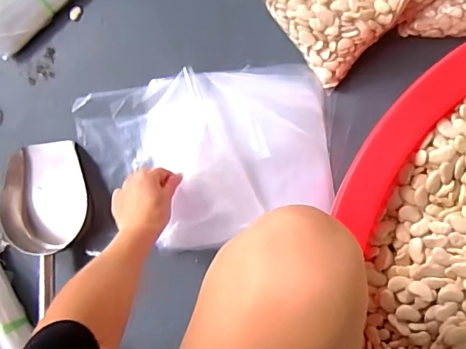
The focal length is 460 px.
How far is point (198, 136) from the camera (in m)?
0.64
